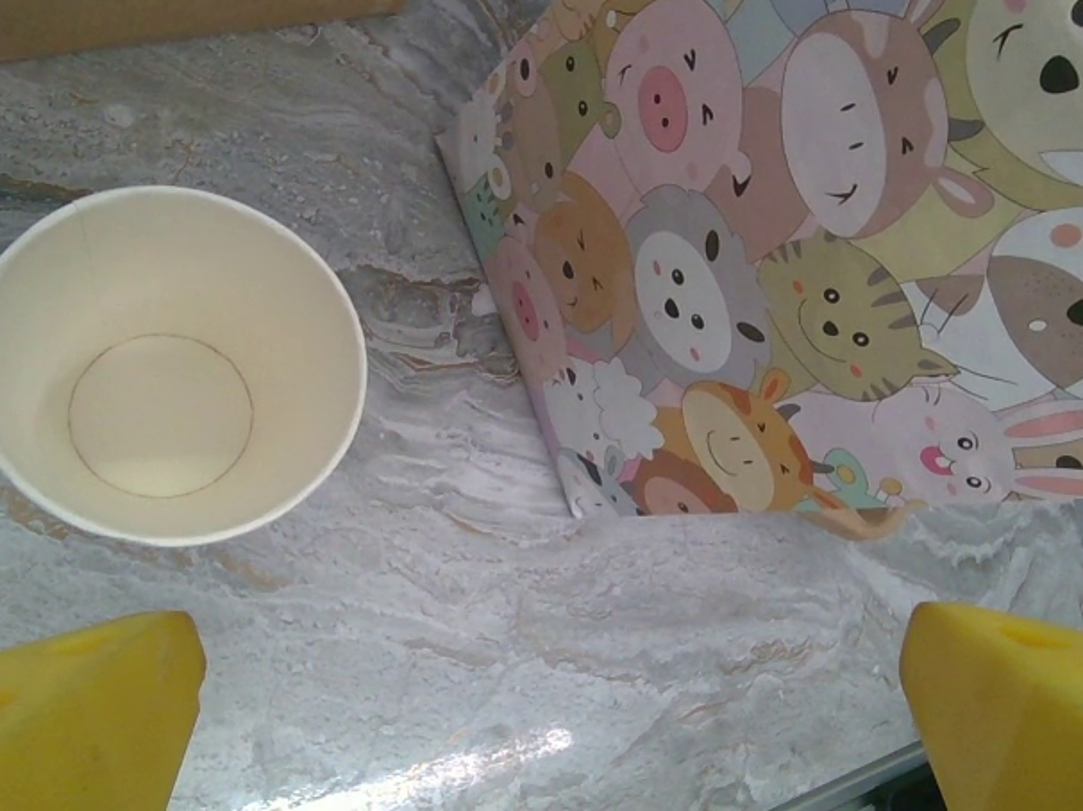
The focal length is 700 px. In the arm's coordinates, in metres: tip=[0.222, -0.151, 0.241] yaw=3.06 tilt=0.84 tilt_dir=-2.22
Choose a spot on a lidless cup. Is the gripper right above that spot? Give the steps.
Lidless cup: pixel (163, 365)
Going straight down, the gripper lands at: (259, 581)
Offset right in the image ~ -0.046 m
Offset up in the image ~ 0.080 m
Image right, in the arm's axes = (cos(yaw), sin(yaw)) = (cos(3.06), sin(3.06)) = (-0.997, 0.082)
Image up, in the arm's axes = (-sin(yaw), cos(yaw)) = (-0.082, -0.997)
Move = offset right * image right + offset up * image up = -0.046 * (-0.997, 0.082) + 0.080 * (-0.082, -0.997) = (0.039, -0.084) m
New position = tip + move = (0.222, -0.151) + (0.039, -0.084) = (0.261, -0.235) m
Distance to move = sqrt(0.039**2 + (-0.084)**2) = 0.093 m
Lined up (within 0.02 m)? 0.093 >= 0.02, so no
